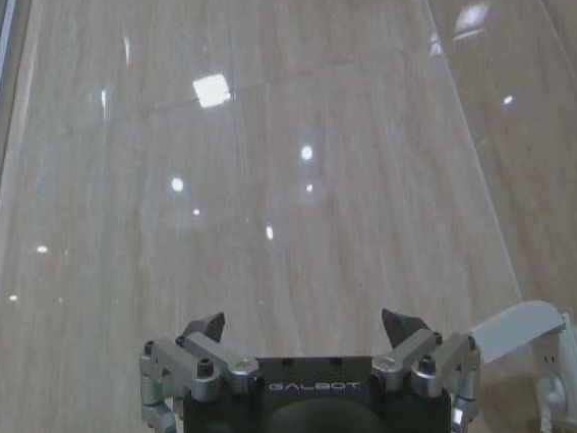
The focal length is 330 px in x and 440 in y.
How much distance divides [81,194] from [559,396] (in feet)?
2.984

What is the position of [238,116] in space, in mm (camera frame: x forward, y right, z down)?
(750, -113, -170)

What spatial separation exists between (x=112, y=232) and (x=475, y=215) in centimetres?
71.6

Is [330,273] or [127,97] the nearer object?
[330,273]

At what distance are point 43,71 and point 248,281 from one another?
2.409ft

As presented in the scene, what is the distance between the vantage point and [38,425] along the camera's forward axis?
57.7 cm

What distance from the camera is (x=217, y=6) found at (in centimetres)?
88.6

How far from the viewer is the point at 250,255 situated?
0.629m

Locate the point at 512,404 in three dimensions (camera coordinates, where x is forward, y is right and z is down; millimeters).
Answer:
(491, 341, 215)

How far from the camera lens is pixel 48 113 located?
817mm

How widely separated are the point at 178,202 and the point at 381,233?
0.415 meters

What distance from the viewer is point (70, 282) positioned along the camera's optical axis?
2.179ft

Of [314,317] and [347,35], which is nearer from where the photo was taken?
[314,317]

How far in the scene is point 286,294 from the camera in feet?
1.951

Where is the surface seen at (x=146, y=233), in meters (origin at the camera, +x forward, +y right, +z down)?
(0.678, -0.293, 0.026)

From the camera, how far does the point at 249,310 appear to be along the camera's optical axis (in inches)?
23.38

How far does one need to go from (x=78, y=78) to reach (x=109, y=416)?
0.644 metres

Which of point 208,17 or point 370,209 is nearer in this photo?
point 370,209

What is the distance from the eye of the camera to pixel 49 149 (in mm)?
779

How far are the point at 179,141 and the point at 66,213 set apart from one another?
274 millimetres

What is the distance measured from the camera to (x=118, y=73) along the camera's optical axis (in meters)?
0.852
